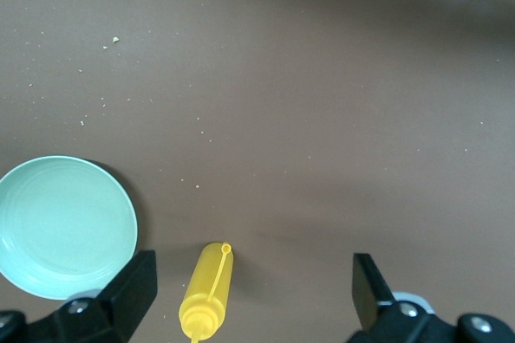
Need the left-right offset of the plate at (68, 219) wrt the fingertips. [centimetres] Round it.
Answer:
28cm to the left, more or less.
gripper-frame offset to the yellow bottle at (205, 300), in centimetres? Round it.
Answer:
It's 6cm to the left, 13cm down and 17cm forward.
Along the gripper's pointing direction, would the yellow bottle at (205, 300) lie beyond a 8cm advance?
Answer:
Yes.
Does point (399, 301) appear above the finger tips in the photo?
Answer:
No.
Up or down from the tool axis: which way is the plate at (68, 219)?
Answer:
To aim directly at the plate at (68, 219), the end effector must shift, in its own frame, down.
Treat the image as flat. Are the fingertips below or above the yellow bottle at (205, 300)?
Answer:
In the image, the fingertips are above the yellow bottle at (205, 300).
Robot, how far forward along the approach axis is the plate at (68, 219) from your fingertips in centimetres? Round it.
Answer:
29cm along the approach axis.
